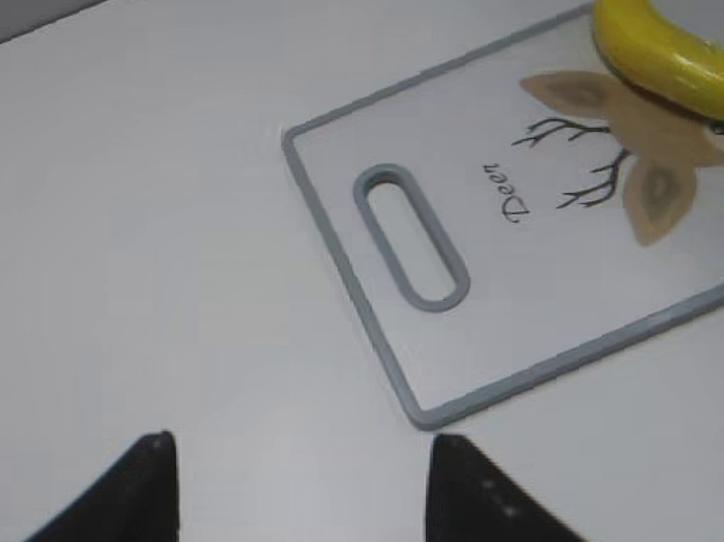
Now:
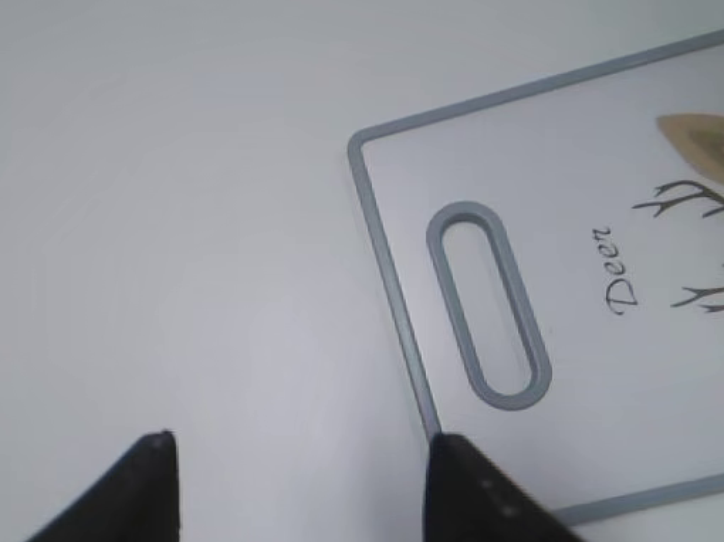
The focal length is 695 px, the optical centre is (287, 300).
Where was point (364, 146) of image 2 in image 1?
[294, 140]
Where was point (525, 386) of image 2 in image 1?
[451, 291]
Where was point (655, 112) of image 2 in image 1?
[518, 77]
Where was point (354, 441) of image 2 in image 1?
[315, 364]
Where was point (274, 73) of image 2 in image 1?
[217, 104]
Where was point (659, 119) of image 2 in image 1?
[521, 81]
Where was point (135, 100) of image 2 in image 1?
[107, 141]
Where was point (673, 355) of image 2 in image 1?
[566, 244]
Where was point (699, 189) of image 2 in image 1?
[561, 122]
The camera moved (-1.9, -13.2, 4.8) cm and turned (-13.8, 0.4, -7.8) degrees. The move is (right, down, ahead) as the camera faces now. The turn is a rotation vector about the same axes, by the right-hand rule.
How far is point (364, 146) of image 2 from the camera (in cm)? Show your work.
In image 1: (294, 140)
Lens distortion: small
Corrected for the turn = (294, 140) rotated by (13.8, -0.4, 7.8) degrees = (325, -48)
Shift in y = -48 - 146 = -194 px
Pixels from centre = -48 - 300 = -348 px
Depth = (focal length × move down - pixels from centre × move ahead) / shift = (695 × (-13.2) - (-348) × 4.8) / (-194) = (-9174 - (-1670.4)) / (-194) = -7503.6 / (-194) = 38.7 cm
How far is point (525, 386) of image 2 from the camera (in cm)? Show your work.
In image 1: (451, 291)
Lens distortion: small
Corrected for the turn = (451, 291) rotated by (13.8, -0.4, 7.8) degrees = (462, 144)
Shift in y = 144 - 386 = -242 px
Pixels from centre = 144 - 300 = -156 px
Depth = (focal length × move down - pixels from centre × move ahead) / shift = (695 × (-13.2) - (-156) × 4.8) / (-242) = (-9174 - (-748.8)) / (-242) = -8425.2 / (-242) = 34.8 cm
